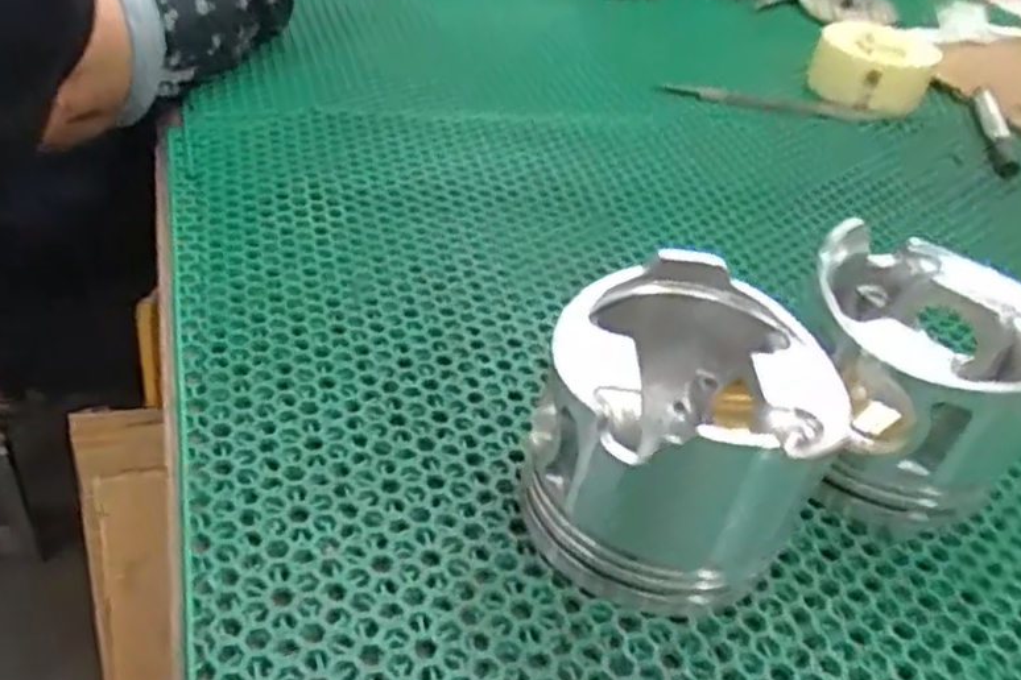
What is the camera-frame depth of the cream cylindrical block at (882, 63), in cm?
79.2
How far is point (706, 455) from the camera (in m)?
0.323
